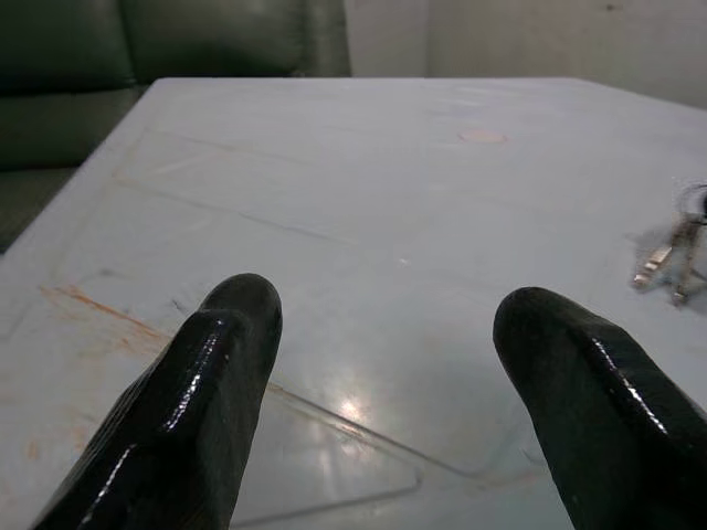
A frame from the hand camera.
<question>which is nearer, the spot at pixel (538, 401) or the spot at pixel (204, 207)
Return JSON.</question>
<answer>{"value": "spot at pixel (538, 401)"}</answer>
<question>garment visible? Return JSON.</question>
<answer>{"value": false}</answer>
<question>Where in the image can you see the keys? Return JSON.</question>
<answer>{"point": [672, 248]}</answer>
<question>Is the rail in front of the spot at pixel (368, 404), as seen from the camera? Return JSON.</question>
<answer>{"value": null}</answer>
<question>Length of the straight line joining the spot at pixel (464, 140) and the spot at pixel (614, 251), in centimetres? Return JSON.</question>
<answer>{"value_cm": 24.0}</answer>
